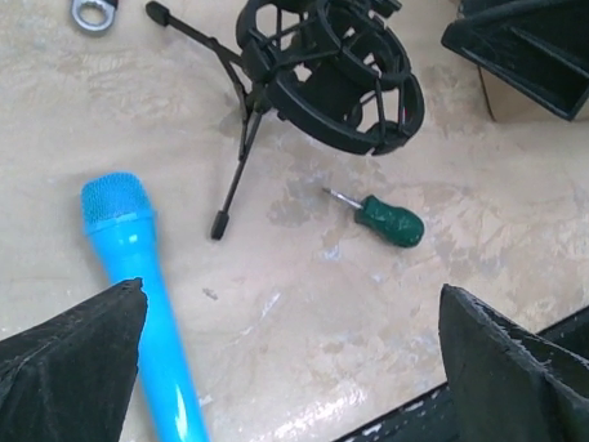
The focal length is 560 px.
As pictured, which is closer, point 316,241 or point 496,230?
point 316,241

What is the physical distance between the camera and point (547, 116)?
1.955ft

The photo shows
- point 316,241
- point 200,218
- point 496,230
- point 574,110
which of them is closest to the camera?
point 574,110

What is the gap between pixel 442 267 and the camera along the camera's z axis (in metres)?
0.521

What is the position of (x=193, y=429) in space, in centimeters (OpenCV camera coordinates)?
(-6.6, 13.8, 37.4)

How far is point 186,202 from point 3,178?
0.412ft

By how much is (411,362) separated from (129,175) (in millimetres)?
285

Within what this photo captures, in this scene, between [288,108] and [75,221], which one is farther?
[75,221]

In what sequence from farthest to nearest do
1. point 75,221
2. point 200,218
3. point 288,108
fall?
point 200,218 → point 75,221 → point 288,108

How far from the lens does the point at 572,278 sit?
59.1 cm

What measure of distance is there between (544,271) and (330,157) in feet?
0.882

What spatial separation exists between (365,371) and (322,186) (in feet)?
0.531

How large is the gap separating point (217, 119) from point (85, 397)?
37.0 centimetres

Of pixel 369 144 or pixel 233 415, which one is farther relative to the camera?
pixel 233 415

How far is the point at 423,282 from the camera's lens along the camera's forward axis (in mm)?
509

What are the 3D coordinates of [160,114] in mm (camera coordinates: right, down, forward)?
(-105, -85, 440)

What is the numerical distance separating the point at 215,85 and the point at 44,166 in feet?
0.491

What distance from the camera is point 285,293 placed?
45.1 cm

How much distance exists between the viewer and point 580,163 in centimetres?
63.8

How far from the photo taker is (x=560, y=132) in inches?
24.94

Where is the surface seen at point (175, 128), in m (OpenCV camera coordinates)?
(-0.094, -0.074, 0.443)

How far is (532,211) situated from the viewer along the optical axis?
58.7 cm

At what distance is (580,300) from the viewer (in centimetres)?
58.8
